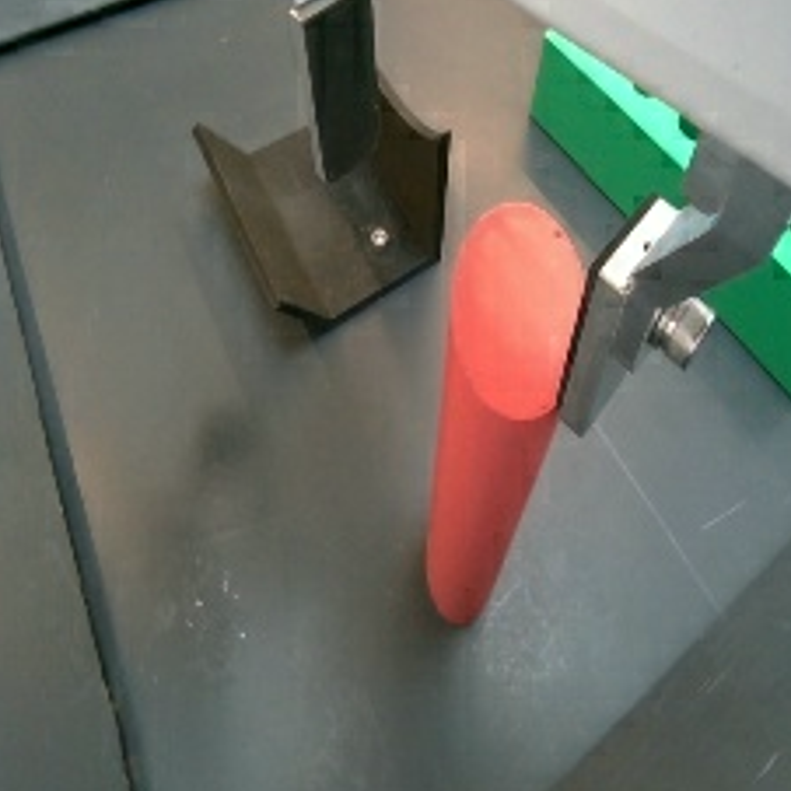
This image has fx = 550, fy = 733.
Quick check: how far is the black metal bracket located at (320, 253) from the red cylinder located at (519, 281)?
That's roughly 21 cm.
